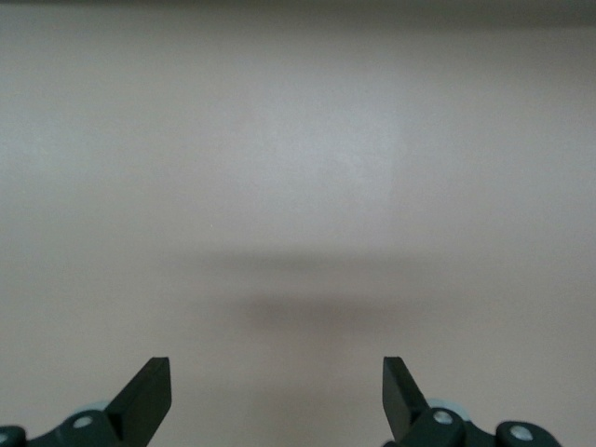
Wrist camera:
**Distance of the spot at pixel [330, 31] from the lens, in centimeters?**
It's about 48.9 cm away.

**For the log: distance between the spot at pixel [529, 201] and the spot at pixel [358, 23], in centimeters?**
Approximately 34.1 cm.

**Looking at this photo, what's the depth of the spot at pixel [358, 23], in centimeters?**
48.6 cm.

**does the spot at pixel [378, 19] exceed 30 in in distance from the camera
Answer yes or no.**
no

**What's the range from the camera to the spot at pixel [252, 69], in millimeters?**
It's about 499 mm away.

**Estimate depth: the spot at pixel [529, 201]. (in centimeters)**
Depth: 49.9 cm.

